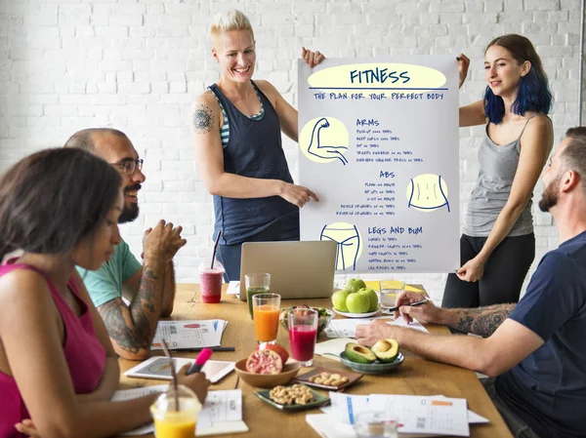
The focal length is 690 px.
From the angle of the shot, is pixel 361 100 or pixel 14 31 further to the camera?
pixel 14 31

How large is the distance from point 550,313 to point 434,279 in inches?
113

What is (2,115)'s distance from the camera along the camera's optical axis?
441 cm

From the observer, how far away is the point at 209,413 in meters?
1.37

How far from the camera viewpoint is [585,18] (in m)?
4.25

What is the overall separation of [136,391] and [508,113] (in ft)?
7.32

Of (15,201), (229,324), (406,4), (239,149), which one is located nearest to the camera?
(15,201)

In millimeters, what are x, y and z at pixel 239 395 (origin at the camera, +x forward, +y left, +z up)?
(1460, 113, -375)

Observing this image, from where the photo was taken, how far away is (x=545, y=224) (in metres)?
4.40

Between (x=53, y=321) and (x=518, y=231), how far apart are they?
2284mm

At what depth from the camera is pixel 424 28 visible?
427 centimetres

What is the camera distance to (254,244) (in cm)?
223

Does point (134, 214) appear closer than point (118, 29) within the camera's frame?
Yes

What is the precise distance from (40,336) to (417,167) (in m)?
2.13

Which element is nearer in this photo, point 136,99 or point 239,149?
point 239,149

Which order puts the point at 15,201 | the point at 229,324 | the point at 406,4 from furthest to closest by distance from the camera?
the point at 406,4 > the point at 229,324 > the point at 15,201

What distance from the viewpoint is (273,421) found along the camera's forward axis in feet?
4.40

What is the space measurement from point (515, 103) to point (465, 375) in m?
1.74

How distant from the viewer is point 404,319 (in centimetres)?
209

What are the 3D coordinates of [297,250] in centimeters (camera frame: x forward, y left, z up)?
(231, -1, -10)

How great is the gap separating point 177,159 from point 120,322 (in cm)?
272

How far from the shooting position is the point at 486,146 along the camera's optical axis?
123 inches

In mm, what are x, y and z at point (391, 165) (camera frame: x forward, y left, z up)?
(3035, -433, 237)
